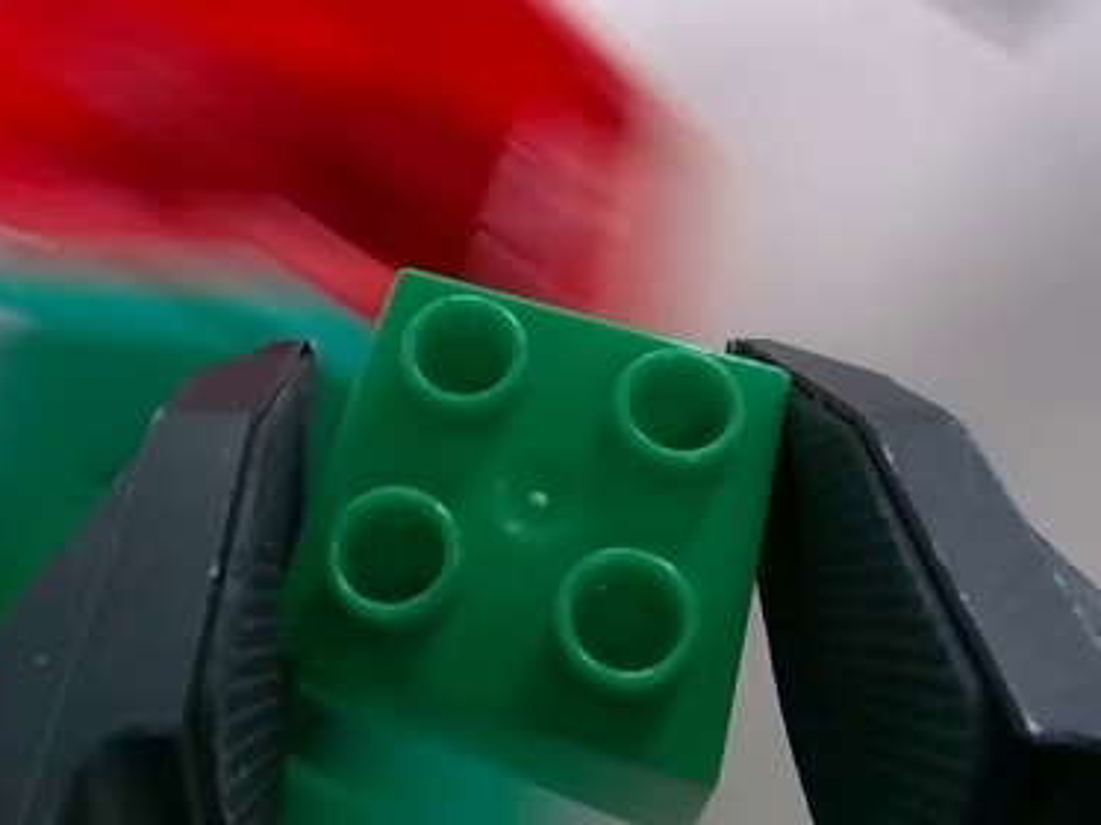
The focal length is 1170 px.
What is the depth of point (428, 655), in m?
0.08
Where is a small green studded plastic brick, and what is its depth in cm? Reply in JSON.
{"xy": [537, 537], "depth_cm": 8.4}
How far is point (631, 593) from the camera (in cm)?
8.1
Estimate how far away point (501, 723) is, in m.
0.08
